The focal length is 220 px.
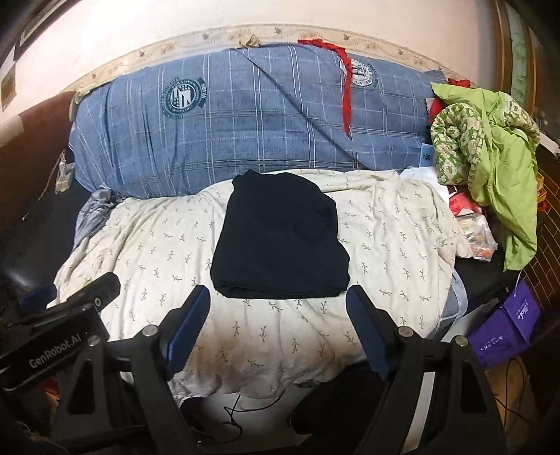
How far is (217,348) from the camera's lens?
0.303 m

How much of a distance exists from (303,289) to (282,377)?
16.0 centimetres

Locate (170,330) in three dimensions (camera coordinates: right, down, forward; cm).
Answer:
(-4.7, 4.3, 7.8)

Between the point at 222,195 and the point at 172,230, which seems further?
the point at 222,195

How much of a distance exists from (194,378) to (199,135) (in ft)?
2.076

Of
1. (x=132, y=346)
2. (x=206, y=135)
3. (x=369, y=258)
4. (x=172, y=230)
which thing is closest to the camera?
(x=132, y=346)

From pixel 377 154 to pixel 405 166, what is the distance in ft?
0.449

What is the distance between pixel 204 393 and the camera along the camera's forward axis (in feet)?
0.983

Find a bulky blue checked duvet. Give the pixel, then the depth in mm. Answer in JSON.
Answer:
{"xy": [228, 140], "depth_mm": 604}

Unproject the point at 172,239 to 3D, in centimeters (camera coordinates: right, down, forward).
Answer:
(-24.8, 2.0, 46.4)

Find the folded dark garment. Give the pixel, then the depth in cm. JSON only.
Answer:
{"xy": [280, 242], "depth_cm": 37.8}

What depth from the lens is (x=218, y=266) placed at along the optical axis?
0.354 metres

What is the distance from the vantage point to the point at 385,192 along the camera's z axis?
0.538 m

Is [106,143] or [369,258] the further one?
[106,143]

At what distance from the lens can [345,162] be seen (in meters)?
0.653

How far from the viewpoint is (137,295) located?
0.352 meters

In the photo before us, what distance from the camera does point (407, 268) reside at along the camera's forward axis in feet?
1.270

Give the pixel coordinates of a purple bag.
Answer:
(508, 322)

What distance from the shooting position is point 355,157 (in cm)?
63.8

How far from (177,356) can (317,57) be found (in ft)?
2.624
